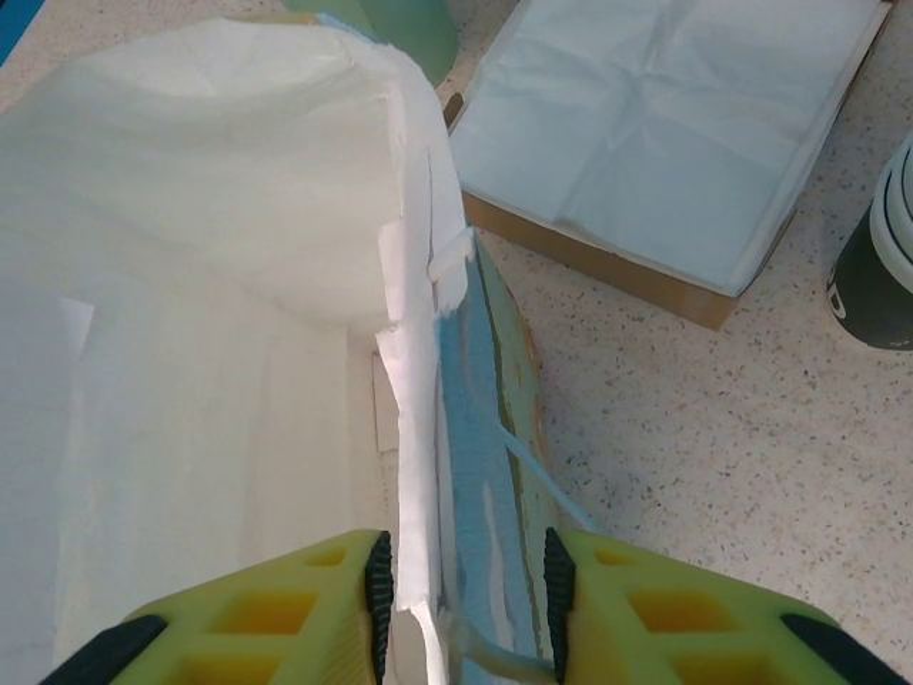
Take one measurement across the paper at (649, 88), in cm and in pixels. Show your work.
Physical size ≈ 21.0 cm
Edge pixels: (504, 30), (816, 155)
Apparent size = √((816 − 504)² + (155 − 30)²) = 336 px
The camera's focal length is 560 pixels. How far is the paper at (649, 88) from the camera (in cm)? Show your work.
Distance from the camera = focal length × physical size / apparent size = 560 × 21.0 / 336 = 35.0 cm
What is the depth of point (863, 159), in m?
0.333
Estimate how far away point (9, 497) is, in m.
0.149
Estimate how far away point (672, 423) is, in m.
0.326
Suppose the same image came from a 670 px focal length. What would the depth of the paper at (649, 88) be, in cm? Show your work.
Distance from the camera = focal length × physical size / apparent size = 670 × 21.0 / 336 = 41.9 cm
